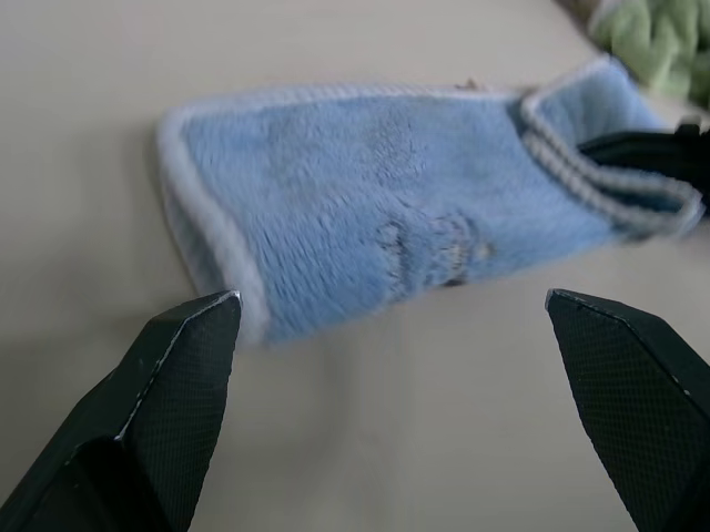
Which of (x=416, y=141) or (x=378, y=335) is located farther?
(x=416, y=141)

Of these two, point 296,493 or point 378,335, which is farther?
point 378,335

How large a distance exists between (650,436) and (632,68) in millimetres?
507

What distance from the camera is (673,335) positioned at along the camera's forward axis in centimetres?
7.0

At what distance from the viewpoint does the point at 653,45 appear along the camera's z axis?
441 mm

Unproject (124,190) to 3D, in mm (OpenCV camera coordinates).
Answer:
(-72, -24, 137)

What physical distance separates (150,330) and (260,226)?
0.190ft

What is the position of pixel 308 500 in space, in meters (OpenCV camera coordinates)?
(-0.011, 0.056, 0.103)

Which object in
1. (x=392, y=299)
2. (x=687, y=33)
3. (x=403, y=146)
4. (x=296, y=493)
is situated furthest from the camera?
(x=687, y=33)

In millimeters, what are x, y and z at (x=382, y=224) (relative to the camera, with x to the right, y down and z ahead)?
(9, -14, 139)

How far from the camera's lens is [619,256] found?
23.1cm

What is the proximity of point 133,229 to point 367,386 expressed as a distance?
8.4 centimetres

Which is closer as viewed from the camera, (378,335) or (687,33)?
(378,335)

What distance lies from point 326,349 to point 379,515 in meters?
0.046

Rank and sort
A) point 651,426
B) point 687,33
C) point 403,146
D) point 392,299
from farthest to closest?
1. point 687,33
2. point 403,146
3. point 392,299
4. point 651,426

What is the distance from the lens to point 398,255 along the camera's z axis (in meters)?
0.136

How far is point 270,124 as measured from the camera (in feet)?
0.526

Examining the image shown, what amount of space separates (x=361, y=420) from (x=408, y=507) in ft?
0.084

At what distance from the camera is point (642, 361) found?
68 millimetres

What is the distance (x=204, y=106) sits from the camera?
0.506ft

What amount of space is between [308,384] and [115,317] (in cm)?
5.4

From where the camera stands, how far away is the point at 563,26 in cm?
48.4

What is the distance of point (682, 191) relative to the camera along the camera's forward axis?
211 mm
